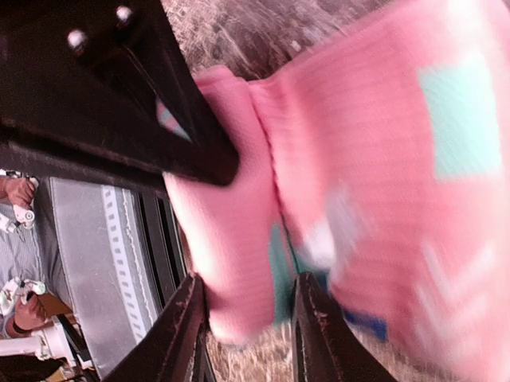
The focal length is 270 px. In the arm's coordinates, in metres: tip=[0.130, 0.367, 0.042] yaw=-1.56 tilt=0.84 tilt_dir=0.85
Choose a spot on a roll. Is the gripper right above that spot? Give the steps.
Roll: pixel (227, 239)
Where the gripper would land: (250, 289)
Offset right in the picture: about -0.005 m
Offset up in the picture: about 0.016 m
Picture right, in the arm's axes = (cos(yaw), sin(yaw)) = (cos(-1.56), sin(-1.56)) = (0.011, -1.000)
Picture up, in the arm's axes = (-sin(yaw), cos(yaw)) = (1.000, 0.011)
Move = offset right * picture right + offset up * picture up = -0.005 * (0.011, -1.000) + 0.016 * (1.000, 0.011) = (0.016, 0.005) m
New position = tip + move = (0.130, 0.367) + (0.016, 0.005) = (0.146, 0.372) m
Length of the move = sqrt(0.016^2 + 0.005^2) = 0.017 m
Lined up (within 0.02 m)? 0.017 < 0.02, so yes
